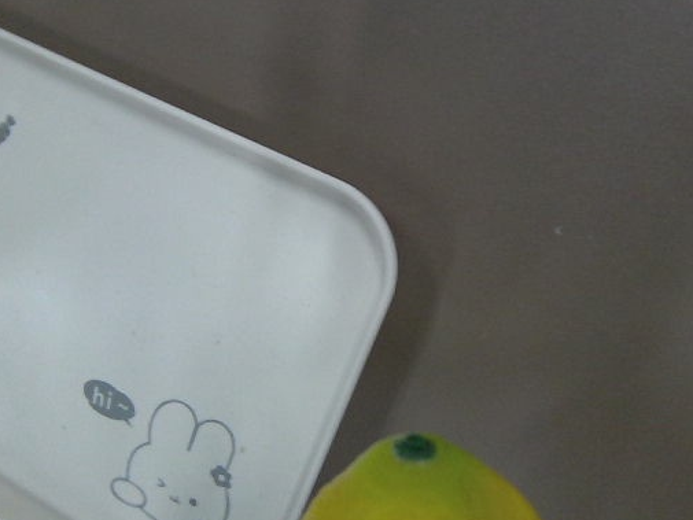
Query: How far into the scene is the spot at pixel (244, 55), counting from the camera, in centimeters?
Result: 25.2 cm
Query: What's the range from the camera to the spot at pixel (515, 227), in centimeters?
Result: 23.0 cm
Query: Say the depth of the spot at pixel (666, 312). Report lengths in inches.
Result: 8.6 in
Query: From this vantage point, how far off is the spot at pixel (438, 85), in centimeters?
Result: 23.0 cm
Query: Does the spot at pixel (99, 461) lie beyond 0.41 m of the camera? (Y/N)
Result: N
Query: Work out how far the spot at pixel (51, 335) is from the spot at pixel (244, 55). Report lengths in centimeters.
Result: 16.1 cm
